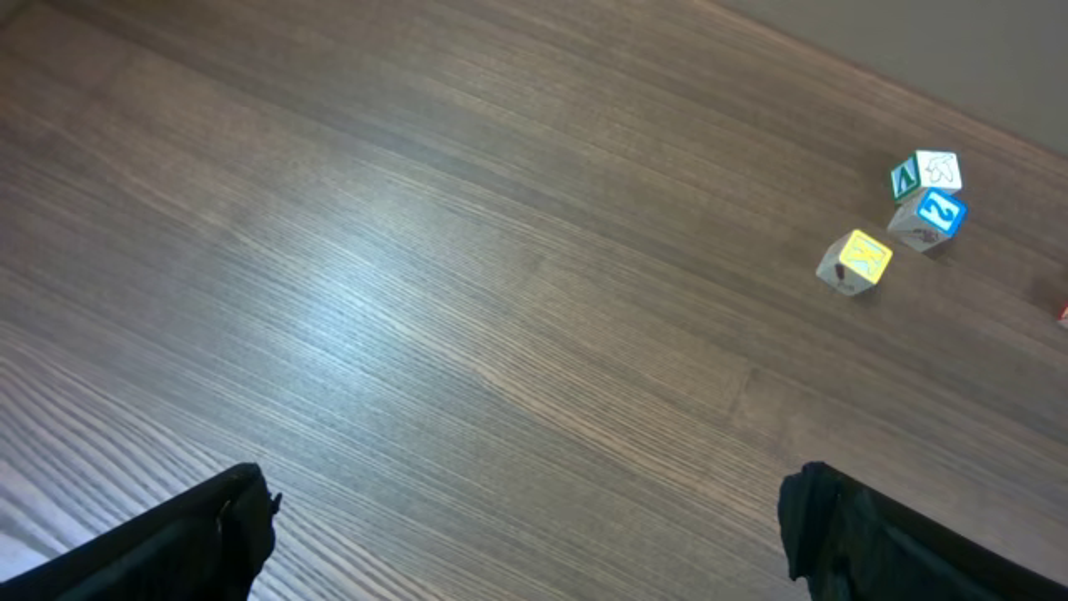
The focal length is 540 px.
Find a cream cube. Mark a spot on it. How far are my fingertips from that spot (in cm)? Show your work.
Where the fingertips would meet: at (529, 493), depth ≈ 9.5 cm
Cream cube: at (855, 261), depth ≈ 37.0 cm
Ahead = object depth - fingertip depth = 37.0 - 9.5 = 27.5 cm
Right of the fingertips ≈ 22.1 cm
Down from the fingertips ≈ -6.2 cm
Straight-line distance = sqrt(ahead^2 + right^2 + down^2) = sqrt(27.5^2 + 22.1^2 + (-6.2)^2) = 35.8 cm
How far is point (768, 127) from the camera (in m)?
0.435
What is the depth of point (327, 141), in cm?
41.4
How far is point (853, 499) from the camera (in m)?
0.079
